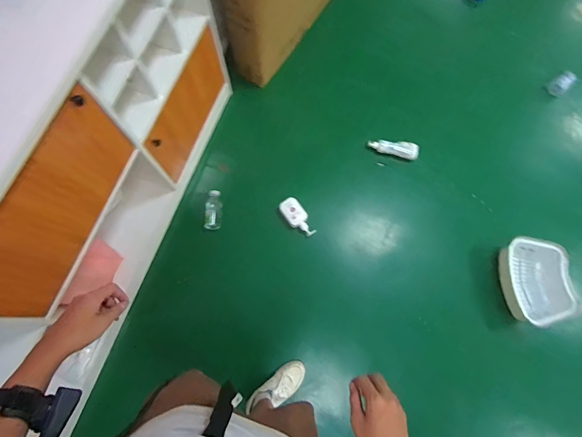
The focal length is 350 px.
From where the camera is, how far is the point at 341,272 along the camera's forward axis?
175.8 cm

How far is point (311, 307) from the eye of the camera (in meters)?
1.795

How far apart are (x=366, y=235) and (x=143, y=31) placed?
4.054 feet

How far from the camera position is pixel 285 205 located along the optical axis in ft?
5.365

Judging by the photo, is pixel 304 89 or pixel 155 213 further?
pixel 304 89

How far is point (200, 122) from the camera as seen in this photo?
165.5 cm

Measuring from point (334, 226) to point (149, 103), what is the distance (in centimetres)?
103.5

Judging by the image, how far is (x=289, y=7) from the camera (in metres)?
1.584

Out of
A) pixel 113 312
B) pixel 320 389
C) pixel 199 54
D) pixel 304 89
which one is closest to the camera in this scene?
pixel 113 312

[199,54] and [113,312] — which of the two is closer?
[113,312]

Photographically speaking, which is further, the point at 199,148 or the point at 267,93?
the point at 267,93

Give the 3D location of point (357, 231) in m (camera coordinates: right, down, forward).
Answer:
(0.338, 0.065, 1.733)

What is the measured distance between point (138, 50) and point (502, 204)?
1.795 m

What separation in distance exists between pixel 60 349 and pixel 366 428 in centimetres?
46.3

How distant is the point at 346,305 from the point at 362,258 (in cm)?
24.5

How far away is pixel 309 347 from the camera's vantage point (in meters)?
1.724

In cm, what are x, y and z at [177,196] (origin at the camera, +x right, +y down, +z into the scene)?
(-51.7, -9.8, 160.5)

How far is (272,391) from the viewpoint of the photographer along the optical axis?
4.548 feet

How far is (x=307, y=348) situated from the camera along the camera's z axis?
1.726 m

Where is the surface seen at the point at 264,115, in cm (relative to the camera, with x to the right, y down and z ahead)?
(-14.0, -55.9, 190.0)

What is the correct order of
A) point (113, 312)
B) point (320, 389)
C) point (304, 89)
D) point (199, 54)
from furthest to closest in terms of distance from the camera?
point (304, 89)
point (320, 389)
point (199, 54)
point (113, 312)

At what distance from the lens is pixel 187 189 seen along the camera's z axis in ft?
5.901

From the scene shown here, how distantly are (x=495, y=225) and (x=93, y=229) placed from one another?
186.5 centimetres
